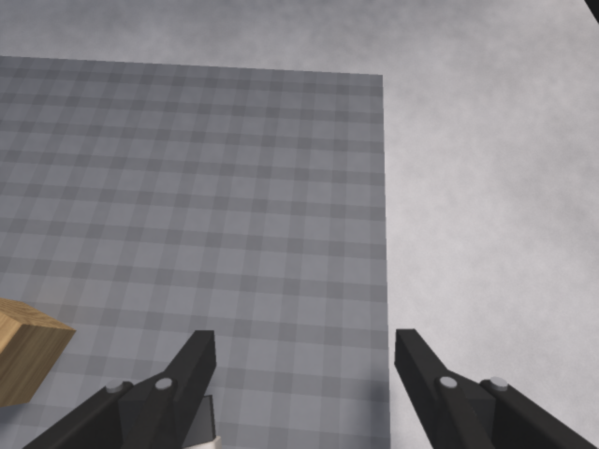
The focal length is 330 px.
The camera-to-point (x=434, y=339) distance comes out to 6.5 inches.
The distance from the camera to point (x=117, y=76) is 9.2 inches.
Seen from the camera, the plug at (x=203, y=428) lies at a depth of 5.5 inches.
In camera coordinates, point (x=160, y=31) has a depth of 9.9 inches.
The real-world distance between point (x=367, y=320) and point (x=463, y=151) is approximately 4.9 inches.
